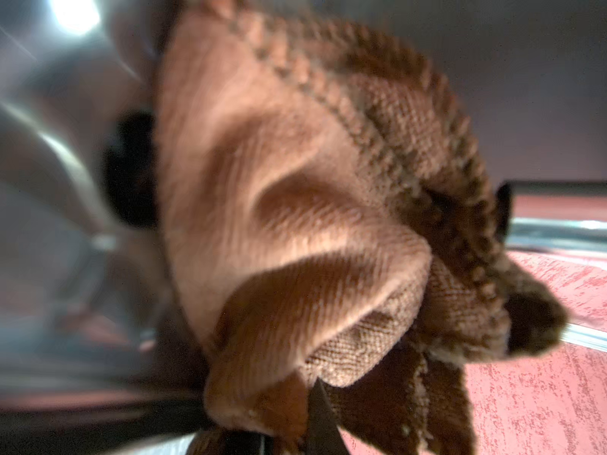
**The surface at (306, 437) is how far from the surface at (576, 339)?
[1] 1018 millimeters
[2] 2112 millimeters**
1

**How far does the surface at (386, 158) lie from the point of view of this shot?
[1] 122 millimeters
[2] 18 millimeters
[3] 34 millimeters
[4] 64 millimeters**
4

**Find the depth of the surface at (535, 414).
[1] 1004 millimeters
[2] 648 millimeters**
2

